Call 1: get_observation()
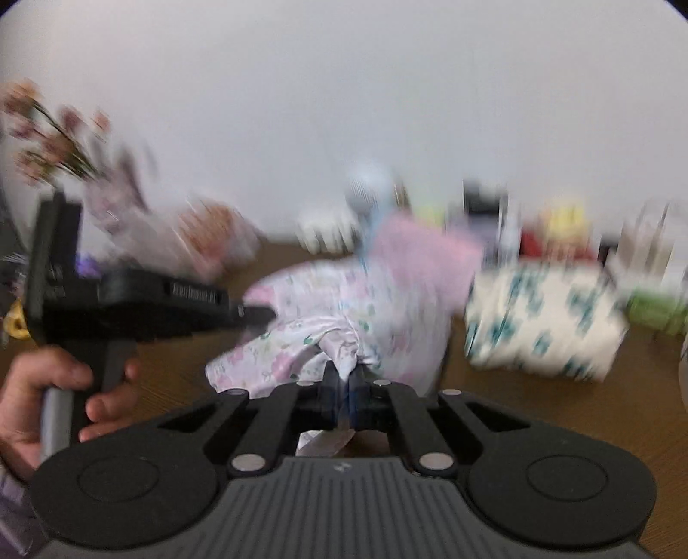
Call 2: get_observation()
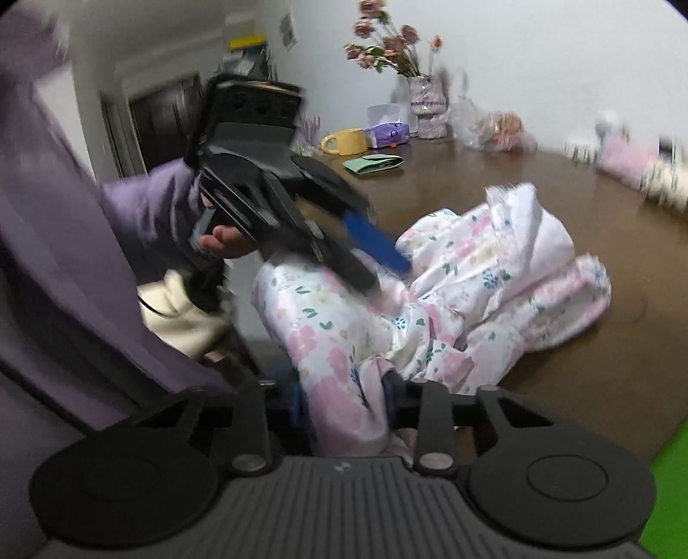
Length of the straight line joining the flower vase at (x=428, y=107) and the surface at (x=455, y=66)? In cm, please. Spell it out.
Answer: twenty centimetres
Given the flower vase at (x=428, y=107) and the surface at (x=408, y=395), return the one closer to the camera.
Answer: the surface at (x=408, y=395)
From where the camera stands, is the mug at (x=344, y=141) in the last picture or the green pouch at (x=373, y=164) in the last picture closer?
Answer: the green pouch
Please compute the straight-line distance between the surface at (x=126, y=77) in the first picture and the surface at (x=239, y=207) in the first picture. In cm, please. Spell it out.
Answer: forty-nine centimetres
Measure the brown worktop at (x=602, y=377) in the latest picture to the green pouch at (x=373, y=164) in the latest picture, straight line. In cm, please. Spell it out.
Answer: sixty-four centimetres
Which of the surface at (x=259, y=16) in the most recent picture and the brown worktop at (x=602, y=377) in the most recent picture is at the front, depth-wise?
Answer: the brown worktop at (x=602, y=377) in the most recent picture
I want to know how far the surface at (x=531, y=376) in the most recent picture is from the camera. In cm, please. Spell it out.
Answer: sixteen centimetres
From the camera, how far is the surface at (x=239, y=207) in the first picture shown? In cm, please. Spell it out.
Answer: sixty-three centimetres
